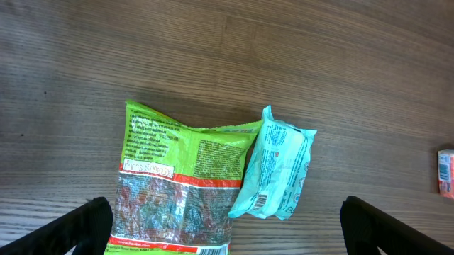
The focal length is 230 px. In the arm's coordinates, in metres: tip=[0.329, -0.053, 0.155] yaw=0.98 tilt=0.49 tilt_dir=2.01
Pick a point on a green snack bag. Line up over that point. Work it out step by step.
Green snack bag: at (181, 163)
Spot straight below the gripper: (189, 156)
Gap right in the picture ≈ -0.008 m
Gap up in the picture ≈ -0.006 m
Picture right, in the arm's axes = (cos(yaw), sin(yaw)) = (cos(0.98), sin(0.98)) = (0.557, 0.830)
Picture up, in the arm's axes = (-sin(yaw), cos(yaw)) = (-0.830, 0.557)
Move = gap right * picture right + gap up * picture up = -0.008 * (0.557, 0.830) + (-0.006) * (-0.830, 0.557) = (0.001, -0.010) m
New position = tip + move = (0.329, -0.053) + (0.001, -0.010) = (0.330, -0.063) m
Length of the move = sqrt(0.001^2 + (-0.010)^2) = 0.010 m
Already lined up (within 0.02 m)? 0.010 < 0.02, so yes
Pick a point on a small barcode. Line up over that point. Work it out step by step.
Small barcode: at (260, 201)
Spot straight below the gripper: (189, 156)
Gap right in the picture ≈ 0.074 m
Gap up in the picture ≈ -0.050 m
Picture right, in the arm's axes = (cos(yaw), sin(yaw)) = (cos(0.98), sin(0.98)) = (0.557, 0.830)
Picture up, in the arm's axes = (-sin(yaw), cos(yaw)) = (-0.830, 0.557)
Move = gap right * picture right + gap up * picture up = 0.074 * (0.557, 0.830) + (-0.050) * (-0.830, 0.557) = (0.083, 0.034) m
New position = tip + move = (0.329, -0.053) + (0.083, 0.034) = (0.412, -0.019) m
Length of the move = sqrt(0.083^2 + 0.034^2) = 0.090 m
Already lined up (within 0.02 m)? 0.090 >= 0.02, so no
